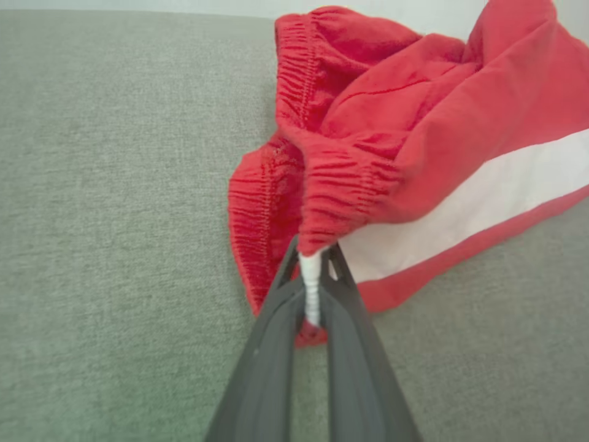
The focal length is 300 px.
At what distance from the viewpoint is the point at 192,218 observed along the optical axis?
0.460 feet

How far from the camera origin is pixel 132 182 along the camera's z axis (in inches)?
5.79

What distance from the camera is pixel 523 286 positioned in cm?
14.7

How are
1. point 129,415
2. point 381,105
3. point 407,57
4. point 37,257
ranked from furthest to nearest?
point 407,57
point 381,105
point 37,257
point 129,415

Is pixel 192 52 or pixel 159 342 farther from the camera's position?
pixel 192 52

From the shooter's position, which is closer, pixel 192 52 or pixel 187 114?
pixel 187 114

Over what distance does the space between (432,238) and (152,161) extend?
0.488 ft

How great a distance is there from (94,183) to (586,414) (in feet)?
0.817

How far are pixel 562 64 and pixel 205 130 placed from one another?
0.275m

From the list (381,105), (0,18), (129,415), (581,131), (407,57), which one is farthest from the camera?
(0,18)

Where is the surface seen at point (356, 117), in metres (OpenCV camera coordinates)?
(0.032, -0.052, 0.151)

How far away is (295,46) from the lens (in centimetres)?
16.1

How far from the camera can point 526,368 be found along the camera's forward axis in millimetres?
125

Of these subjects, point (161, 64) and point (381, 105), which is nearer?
point (381, 105)

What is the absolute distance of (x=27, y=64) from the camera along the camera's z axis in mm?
200

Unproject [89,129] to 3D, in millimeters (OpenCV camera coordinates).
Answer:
(-110, -49, 164)

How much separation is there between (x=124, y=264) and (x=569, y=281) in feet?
0.745

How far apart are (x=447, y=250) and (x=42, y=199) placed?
0.638 feet

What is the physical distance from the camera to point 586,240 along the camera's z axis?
17.3 centimetres

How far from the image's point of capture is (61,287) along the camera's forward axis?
11.5 cm

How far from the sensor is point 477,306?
13.6 cm

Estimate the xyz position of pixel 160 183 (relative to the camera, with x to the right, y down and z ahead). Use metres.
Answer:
(-0.065, -0.018, 0.149)

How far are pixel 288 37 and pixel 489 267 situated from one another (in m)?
0.163
